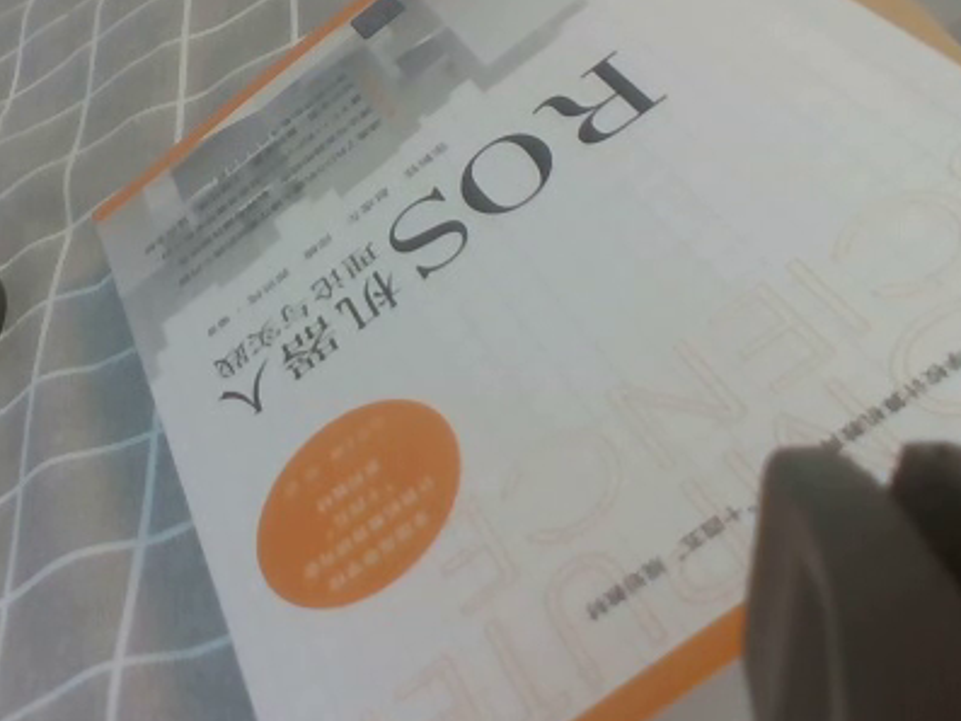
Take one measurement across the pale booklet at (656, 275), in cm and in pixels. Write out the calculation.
Actual size ~ 17.7 cm
Edges: (231, 621), (931, 52)
Apparent size = sqrt((931 - 231)**2 + (621 - 52)**2) = 902 px
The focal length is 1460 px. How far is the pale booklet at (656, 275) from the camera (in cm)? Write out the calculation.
Depth = focal length * actual size / apparent size = 1460 * 17.7 / 902 = 28.6 cm
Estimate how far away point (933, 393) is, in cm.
23.5
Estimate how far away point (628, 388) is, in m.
0.27
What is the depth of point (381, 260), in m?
0.34
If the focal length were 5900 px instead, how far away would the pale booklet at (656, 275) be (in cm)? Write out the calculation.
Depth = focal length * actual size / apparent size = 5900 * 17.7 / 902 = 115.8 cm
